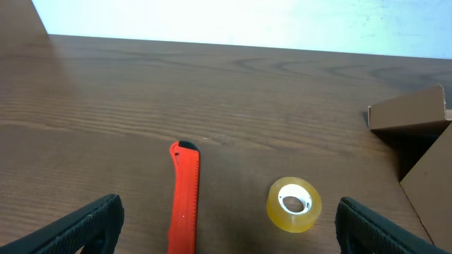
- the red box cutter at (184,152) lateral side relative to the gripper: left
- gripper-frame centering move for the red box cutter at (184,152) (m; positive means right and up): (-0.053, -0.080)
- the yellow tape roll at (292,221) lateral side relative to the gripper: right
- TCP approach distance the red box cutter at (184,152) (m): 0.170
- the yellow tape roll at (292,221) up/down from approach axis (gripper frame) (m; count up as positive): -0.108
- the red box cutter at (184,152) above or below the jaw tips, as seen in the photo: above
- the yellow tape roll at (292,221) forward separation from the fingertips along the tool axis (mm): 89
